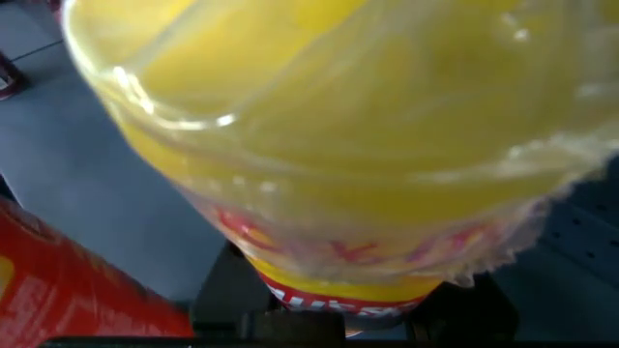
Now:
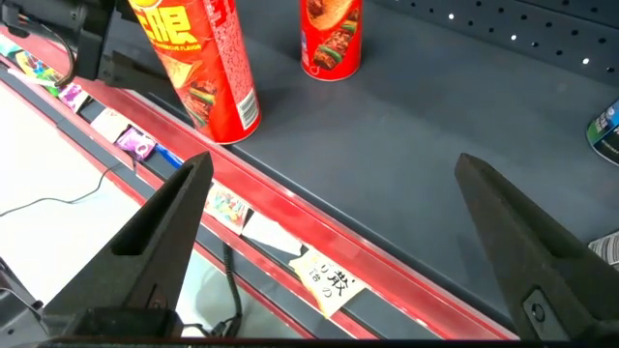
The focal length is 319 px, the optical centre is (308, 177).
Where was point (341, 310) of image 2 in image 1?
out of view
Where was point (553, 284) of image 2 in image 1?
on the gripper
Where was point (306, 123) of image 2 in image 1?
out of view
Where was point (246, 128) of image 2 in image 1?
out of view
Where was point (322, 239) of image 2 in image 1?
out of view
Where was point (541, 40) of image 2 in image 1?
out of view
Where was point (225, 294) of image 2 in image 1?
out of view
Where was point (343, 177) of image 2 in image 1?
out of view
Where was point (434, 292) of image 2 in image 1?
out of view
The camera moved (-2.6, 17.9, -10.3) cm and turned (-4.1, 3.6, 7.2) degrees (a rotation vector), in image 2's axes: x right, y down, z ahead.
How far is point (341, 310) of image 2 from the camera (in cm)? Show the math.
Match in image 1: out of view, so can't triangulate
Depth by eye: about 59.8 cm
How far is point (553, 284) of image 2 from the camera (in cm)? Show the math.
Match in image 1: it moves with the camera, so can't triangulate
Depth by eye: about 7.2 cm
